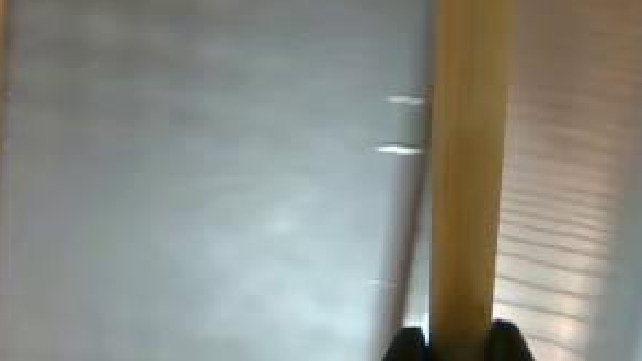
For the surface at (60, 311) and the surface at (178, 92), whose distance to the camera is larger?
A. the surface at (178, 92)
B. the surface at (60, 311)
B. the surface at (60, 311)
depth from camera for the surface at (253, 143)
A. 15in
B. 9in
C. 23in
B. 9in
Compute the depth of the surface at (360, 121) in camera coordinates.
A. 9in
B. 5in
A. 9in
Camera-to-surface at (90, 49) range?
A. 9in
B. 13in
A. 9in
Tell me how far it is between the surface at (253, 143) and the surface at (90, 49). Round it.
2in.
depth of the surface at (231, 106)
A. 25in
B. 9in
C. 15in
B. 9in
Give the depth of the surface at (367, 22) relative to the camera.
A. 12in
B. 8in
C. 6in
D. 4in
B. 8in
